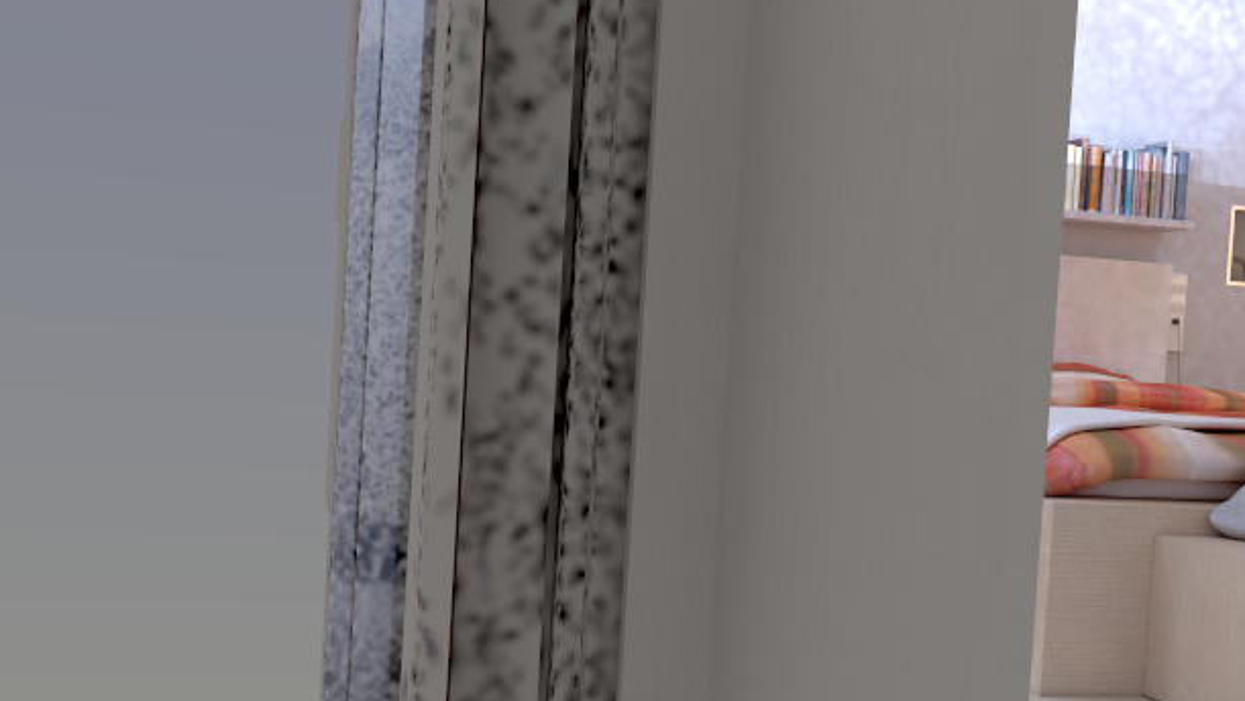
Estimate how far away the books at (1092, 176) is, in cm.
646.9
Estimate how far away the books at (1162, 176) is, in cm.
656.8
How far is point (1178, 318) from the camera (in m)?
6.724
